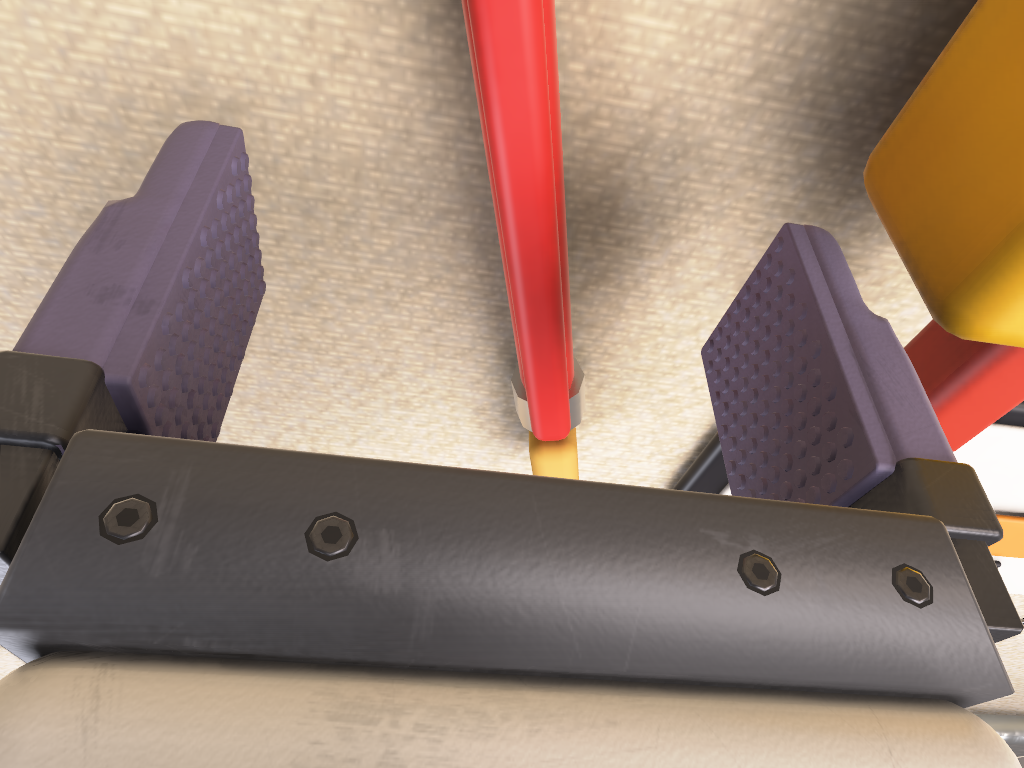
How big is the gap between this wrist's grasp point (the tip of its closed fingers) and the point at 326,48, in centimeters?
5.6

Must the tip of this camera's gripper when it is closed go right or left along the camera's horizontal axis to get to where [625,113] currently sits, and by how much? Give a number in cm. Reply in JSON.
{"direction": "right", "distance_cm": 2.5}

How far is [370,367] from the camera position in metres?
0.212

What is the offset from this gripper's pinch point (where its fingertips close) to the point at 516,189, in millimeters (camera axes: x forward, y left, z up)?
(0, -1, 13)

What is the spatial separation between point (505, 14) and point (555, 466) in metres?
0.132

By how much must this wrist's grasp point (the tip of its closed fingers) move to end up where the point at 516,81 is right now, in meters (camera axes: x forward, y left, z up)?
(-0.017, -0.001, 0.026)

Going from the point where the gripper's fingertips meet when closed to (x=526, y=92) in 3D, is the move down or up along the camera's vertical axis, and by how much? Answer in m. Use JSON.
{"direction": "up", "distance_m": 0.025}

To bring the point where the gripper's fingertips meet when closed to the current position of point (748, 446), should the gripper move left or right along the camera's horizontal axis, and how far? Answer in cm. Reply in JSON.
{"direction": "right", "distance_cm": 4.4}

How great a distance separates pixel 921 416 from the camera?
3.80 inches

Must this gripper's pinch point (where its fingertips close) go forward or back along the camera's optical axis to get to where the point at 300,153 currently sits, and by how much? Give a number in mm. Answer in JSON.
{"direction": "forward", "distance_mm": 22}

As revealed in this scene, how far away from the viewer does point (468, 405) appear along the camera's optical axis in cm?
22.8

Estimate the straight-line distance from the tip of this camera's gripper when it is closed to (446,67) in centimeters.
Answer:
4.2

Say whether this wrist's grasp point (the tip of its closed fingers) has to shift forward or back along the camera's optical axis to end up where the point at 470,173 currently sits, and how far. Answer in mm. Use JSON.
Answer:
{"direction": "forward", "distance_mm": 26}

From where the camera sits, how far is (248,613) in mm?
57

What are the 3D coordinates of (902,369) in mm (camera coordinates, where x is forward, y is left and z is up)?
(102, -60, 2)

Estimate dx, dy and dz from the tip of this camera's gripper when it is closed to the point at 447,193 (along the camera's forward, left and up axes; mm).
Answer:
(30, 15, 21)

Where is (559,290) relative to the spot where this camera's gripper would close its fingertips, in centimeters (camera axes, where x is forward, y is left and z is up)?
(2.5, -1.1, -0.3)

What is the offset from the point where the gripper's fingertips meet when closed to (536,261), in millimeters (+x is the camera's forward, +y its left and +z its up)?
(15, -6, 2)
